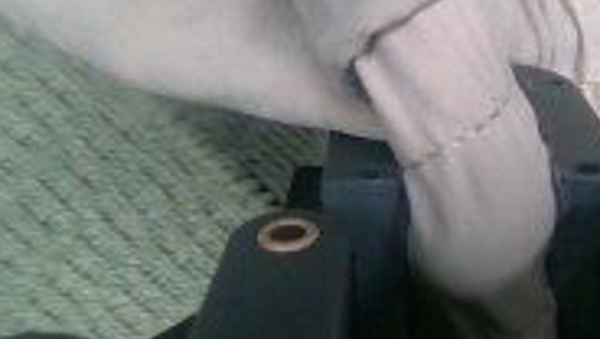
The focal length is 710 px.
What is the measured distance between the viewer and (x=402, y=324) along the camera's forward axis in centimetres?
8.8

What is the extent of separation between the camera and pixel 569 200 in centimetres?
8.1

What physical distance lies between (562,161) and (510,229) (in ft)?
0.04

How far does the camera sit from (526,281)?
83 millimetres

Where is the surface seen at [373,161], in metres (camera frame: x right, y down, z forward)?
(0.009, -0.001, 0.089)

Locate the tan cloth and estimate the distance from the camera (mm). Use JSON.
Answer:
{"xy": [458, 164], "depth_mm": 80}

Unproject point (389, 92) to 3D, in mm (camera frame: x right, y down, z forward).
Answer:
(11, -9, 83)

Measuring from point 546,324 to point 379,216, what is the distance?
0.082ft

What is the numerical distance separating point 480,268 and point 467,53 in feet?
0.08

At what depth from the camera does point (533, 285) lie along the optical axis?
0.08m

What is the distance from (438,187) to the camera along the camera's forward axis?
81 millimetres

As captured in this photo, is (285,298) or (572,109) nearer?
(285,298)

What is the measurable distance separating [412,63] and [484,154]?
1.3cm

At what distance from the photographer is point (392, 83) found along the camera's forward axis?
0.08 metres

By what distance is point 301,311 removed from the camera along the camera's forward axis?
0.07 meters

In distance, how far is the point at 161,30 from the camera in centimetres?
10.5
